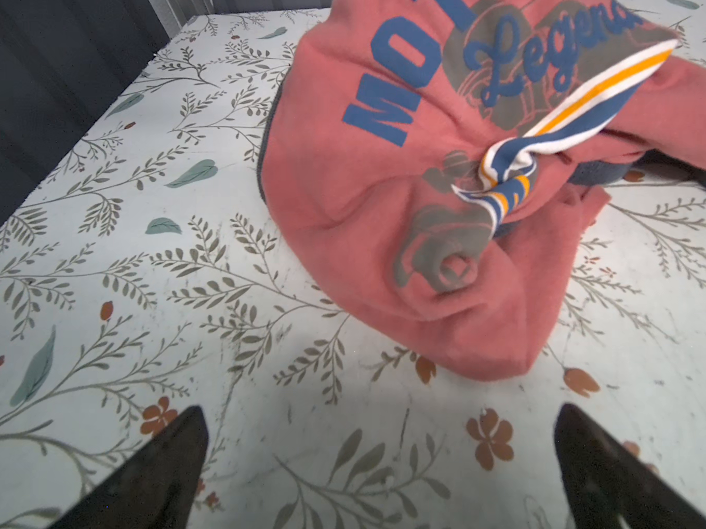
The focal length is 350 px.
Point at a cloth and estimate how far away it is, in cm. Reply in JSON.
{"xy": [418, 120], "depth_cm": 13.9}
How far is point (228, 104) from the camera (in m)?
0.262
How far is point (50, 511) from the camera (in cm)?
12.5
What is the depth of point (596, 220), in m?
0.170
